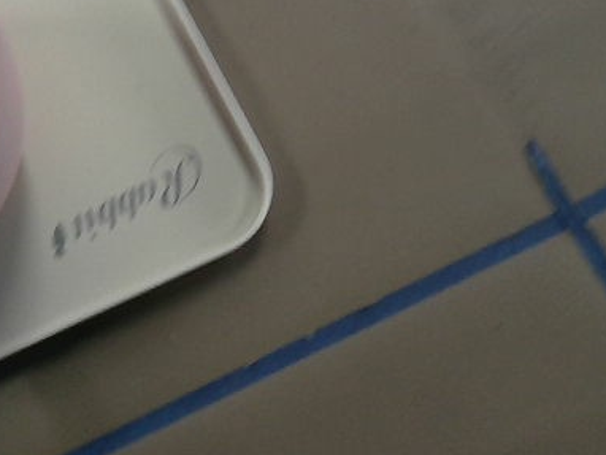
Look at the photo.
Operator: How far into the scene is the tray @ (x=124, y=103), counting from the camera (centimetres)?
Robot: Approximately 37.0 centimetres
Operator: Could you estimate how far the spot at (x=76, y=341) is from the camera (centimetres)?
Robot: Approximately 35.9 centimetres
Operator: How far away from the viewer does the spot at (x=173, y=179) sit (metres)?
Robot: Approximately 0.363 metres
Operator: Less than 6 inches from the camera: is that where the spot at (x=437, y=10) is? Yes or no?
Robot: No
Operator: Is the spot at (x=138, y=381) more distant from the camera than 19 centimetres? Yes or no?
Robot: Yes
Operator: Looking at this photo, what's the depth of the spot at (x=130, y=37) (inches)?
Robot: Approximately 14.7 inches
